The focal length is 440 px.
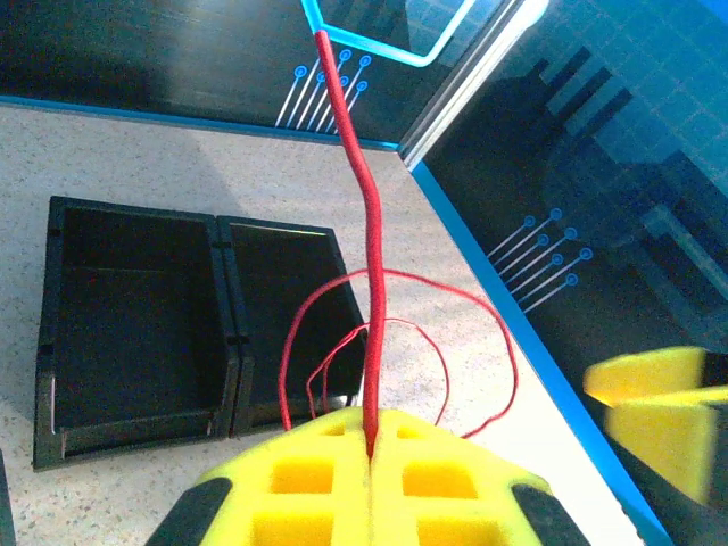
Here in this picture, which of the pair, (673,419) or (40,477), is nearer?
(673,419)

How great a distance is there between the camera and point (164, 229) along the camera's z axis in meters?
0.368

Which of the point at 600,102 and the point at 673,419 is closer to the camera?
the point at 673,419

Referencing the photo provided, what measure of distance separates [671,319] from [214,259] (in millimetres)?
555

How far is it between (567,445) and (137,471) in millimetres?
502

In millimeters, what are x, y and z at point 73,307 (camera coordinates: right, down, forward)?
(-234, 28, 354)

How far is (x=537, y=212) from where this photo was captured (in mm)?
680

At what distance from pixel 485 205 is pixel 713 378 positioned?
537 millimetres

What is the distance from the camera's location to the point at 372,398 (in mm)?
82

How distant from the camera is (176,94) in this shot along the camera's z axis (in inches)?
21.49

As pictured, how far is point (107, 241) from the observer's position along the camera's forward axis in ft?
1.182

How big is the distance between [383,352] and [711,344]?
39.8cm

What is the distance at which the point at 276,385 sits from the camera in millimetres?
407

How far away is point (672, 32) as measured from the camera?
52.9cm

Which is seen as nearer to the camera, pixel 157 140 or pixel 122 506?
pixel 122 506

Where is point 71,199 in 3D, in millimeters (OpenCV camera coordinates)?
(-216, -54, 324)

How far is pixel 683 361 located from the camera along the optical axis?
9.80 inches

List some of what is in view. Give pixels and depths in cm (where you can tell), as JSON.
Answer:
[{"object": "red wire", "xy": [370, 228]}, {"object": "black bins", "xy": [224, 319], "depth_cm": 33.3}]
